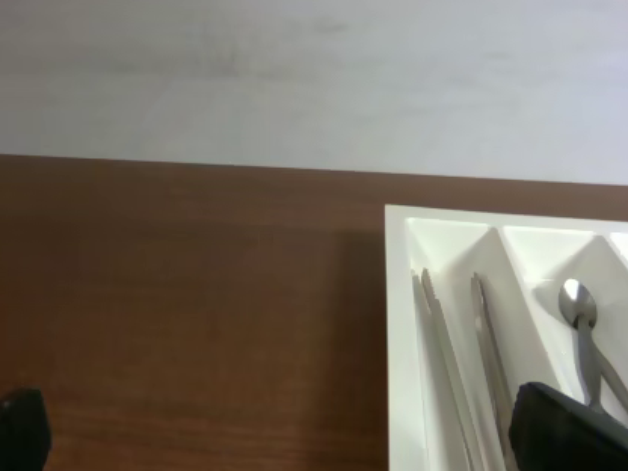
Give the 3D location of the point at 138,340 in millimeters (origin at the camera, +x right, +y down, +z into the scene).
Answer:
(-129, 77, 352)

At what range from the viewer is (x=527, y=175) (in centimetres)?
61.7

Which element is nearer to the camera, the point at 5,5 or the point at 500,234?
the point at 500,234

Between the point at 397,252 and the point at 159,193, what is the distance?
30.6cm

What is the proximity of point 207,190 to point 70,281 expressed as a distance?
0.664ft

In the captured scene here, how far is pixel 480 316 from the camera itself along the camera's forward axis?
15.21 inches

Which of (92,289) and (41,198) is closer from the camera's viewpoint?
(92,289)

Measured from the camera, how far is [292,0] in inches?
21.30

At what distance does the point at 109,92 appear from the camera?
603 mm

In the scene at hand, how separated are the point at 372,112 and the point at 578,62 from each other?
228 millimetres

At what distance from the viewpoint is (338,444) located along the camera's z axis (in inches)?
11.22

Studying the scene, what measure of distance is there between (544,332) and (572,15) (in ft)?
1.276

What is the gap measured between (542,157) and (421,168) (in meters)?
0.141

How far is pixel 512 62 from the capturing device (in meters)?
0.556

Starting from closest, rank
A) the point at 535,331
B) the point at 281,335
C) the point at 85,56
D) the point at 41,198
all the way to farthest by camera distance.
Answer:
the point at 535,331 < the point at 281,335 < the point at 41,198 < the point at 85,56

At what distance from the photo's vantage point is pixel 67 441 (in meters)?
0.277

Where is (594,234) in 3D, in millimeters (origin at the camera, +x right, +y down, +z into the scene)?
(228, -1, 413)

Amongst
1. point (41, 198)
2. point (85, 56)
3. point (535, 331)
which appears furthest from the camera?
point (85, 56)

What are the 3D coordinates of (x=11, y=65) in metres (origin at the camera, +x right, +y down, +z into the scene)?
(-0.384, -0.215, 0.595)

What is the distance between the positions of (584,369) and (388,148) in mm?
345

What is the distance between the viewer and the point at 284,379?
12.84 inches

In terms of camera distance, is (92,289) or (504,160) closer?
(92,289)

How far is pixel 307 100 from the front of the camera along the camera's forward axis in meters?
0.592
